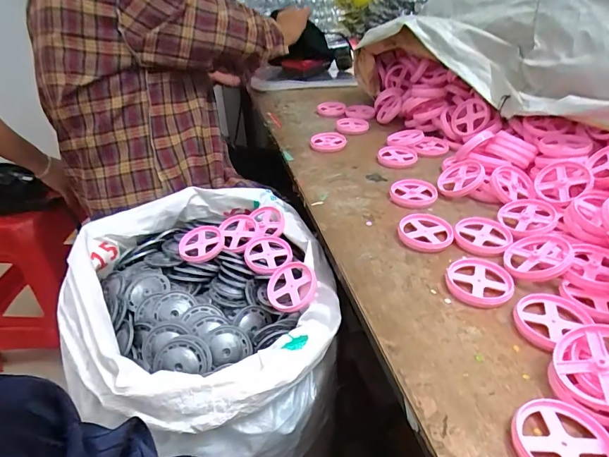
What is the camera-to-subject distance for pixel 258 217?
62.4 cm

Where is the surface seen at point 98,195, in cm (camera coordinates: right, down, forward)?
(-39.3, -6.3, 76.6)

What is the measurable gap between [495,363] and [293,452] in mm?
251

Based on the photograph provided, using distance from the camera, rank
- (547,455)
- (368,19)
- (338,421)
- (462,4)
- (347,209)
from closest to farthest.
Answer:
(547,455) → (347,209) → (462,4) → (338,421) → (368,19)

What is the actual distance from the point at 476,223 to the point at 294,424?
31.8 centimetres

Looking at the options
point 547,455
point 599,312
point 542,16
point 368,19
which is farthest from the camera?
point 368,19

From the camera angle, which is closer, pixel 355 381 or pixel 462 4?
pixel 462 4

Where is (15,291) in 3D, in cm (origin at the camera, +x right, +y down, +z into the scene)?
(-81.0, 17.7, 112.5)

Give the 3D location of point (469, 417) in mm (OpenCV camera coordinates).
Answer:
(125, 143, 304)

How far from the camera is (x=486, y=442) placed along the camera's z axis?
289 mm

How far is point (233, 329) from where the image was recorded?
1.525 feet

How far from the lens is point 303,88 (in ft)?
3.49

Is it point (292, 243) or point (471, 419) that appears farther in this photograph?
point (292, 243)

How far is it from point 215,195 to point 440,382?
1.492 ft

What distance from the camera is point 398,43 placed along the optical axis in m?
0.84

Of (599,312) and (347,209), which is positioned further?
(347,209)

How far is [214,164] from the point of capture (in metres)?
0.80

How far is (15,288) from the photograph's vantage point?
1.12m

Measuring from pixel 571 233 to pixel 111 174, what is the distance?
71.8 cm

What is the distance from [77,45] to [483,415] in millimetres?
749

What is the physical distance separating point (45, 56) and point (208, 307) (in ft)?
1.84

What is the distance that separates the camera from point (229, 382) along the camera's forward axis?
38.1 cm

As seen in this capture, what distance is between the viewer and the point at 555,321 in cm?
37.2
